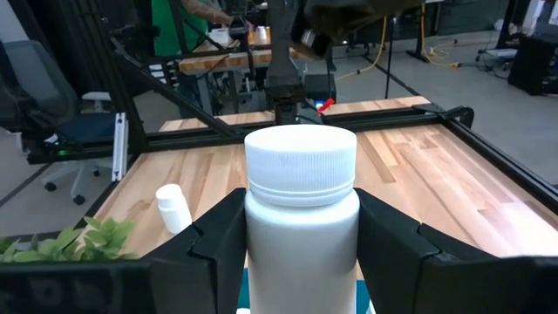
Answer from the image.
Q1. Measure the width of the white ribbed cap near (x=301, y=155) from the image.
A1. Somewhere near 33mm.

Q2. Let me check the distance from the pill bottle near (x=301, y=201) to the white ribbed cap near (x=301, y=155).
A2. Close to 14mm.

